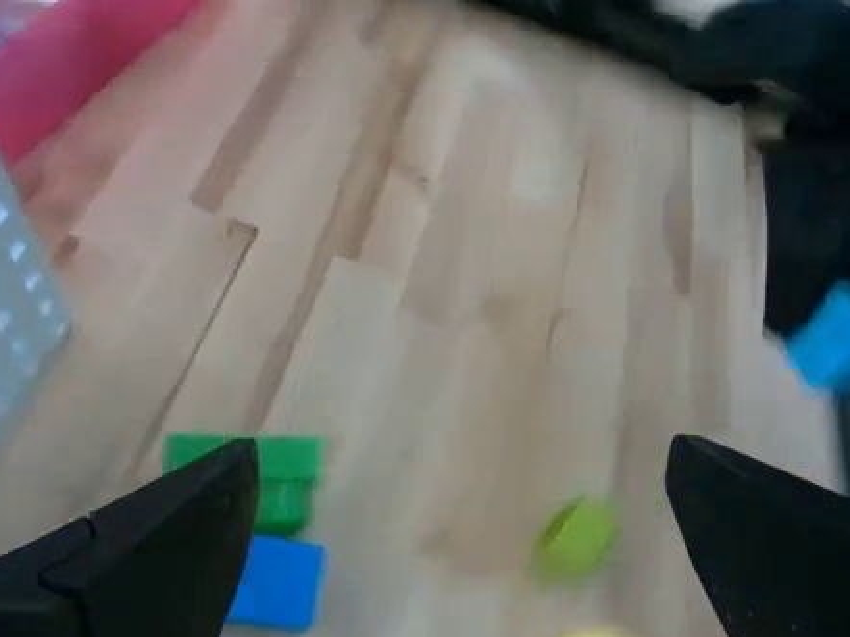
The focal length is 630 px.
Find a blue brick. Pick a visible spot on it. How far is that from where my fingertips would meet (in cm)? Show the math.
Where the fingertips would meet: at (470, 461), depth ≈ 11.0 cm
Blue brick: at (281, 578), depth ≈ 24.0 cm
Ahead = object depth - fingertip depth = 24.0 - 11.0 = 13.0 cm
Right of the fingertips ≈ -6.1 cm
Down from the fingertips ≈ 6.8 cm
Total distance = sqrt(ahead^2 + right^2 + down^2) = sqrt(13.0^2 + (-6.1)^2 + 6.8^2) = 15.9 cm
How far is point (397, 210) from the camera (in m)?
0.38
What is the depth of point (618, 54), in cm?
50.8
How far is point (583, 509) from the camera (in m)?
0.28
